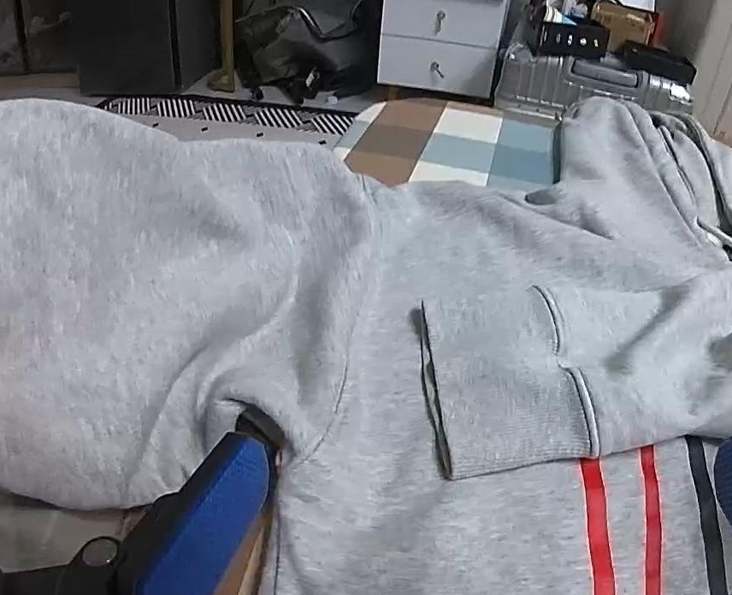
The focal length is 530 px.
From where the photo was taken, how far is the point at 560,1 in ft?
3.406

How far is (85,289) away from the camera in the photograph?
20.7cm

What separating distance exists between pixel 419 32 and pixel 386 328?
1.240 meters

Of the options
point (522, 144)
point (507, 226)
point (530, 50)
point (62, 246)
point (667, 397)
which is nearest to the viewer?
point (62, 246)

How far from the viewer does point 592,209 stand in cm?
34.8

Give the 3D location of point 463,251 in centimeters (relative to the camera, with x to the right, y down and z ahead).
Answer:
(6.4, -3.0, 34.4)

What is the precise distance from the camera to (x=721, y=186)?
394 millimetres

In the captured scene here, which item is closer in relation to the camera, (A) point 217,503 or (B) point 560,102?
(A) point 217,503

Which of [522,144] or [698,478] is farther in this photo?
[522,144]

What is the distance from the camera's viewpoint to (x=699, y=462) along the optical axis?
0.733 feet

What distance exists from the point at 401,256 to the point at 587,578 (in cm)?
22.4

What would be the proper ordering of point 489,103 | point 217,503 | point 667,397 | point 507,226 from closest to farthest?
point 217,503 → point 667,397 → point 507,226 → point 489,103

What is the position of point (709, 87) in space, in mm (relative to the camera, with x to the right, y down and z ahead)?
(874, -567, 1090)

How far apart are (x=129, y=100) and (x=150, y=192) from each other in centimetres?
166.5

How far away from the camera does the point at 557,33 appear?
98.2 centimetres

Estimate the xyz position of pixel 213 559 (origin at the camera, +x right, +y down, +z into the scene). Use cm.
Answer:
(-3.2, 5.0, 9.1)

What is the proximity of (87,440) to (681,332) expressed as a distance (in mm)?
325

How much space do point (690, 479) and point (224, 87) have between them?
5.733ft

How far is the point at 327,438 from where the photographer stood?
0.244 metres

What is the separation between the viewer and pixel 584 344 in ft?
0.936

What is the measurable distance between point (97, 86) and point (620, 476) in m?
2.001

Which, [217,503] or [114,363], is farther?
[114,363]

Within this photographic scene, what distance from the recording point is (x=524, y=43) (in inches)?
42.80
